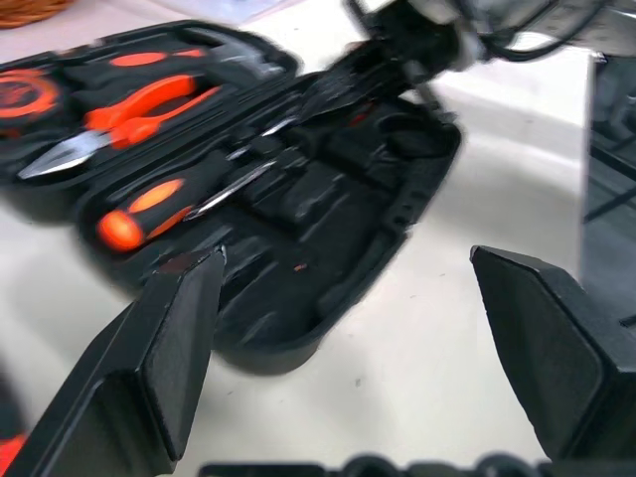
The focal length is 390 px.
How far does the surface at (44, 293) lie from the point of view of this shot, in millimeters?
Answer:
181 mm.
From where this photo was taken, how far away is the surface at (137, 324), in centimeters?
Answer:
About 7 cm from the camera.
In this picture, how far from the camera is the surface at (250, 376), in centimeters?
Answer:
Close to 17 cm.
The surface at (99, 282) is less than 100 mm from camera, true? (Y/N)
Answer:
N
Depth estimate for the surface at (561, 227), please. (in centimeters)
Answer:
The surface at (561, 227) sits about 28 cm away.
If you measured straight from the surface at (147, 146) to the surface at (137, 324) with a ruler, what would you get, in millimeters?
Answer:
Best guess: 180 mm.
